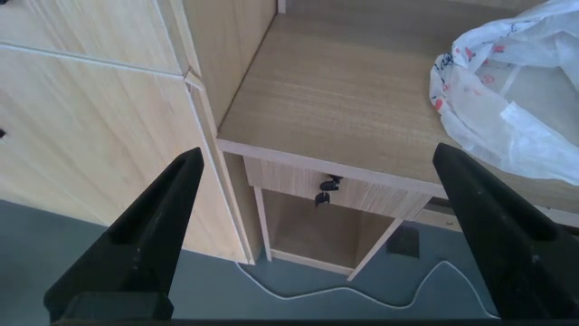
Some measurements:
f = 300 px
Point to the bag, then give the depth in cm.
x=507, y=81, 47.6 cm
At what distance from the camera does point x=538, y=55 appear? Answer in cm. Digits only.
48.8
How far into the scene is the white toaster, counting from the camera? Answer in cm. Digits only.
not in view
